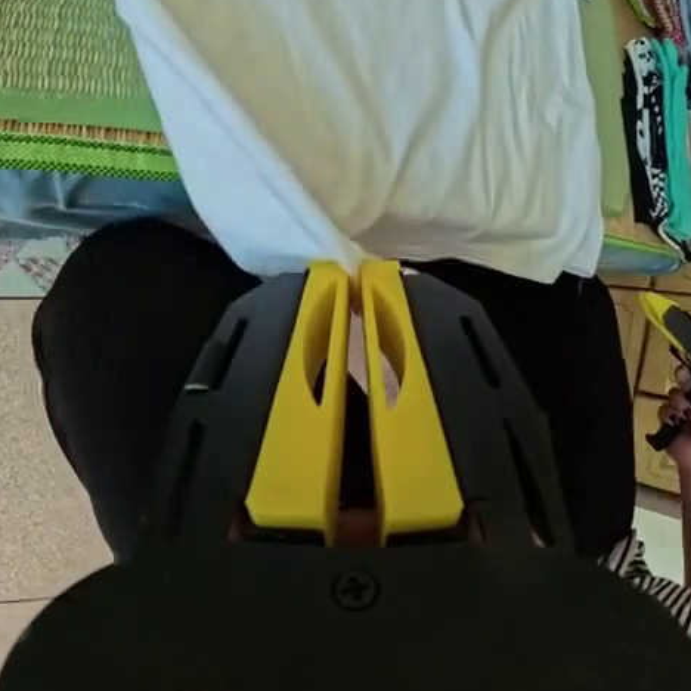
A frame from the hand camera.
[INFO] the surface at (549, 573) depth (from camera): 5.3 cm.
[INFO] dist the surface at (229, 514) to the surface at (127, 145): 20.3 cm.
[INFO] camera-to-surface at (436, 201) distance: 32.9 cm.
